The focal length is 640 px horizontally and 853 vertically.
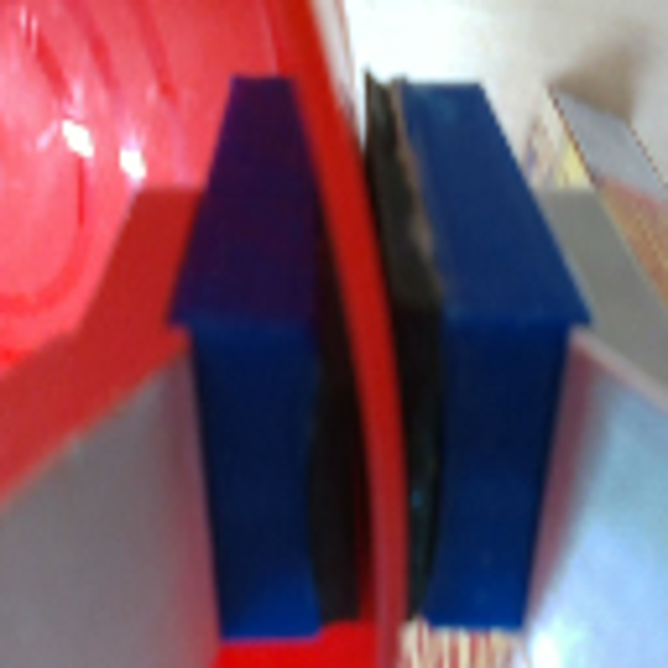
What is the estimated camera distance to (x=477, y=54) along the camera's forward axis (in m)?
0.219

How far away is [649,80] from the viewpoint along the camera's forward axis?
0.735 ft

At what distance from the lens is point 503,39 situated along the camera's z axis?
217 mm

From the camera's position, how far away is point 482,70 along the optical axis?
221 millimetres

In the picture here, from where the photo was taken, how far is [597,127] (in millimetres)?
220

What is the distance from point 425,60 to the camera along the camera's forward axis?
0.220 meters

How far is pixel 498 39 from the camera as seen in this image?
0.217 m

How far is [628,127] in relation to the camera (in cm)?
23.2
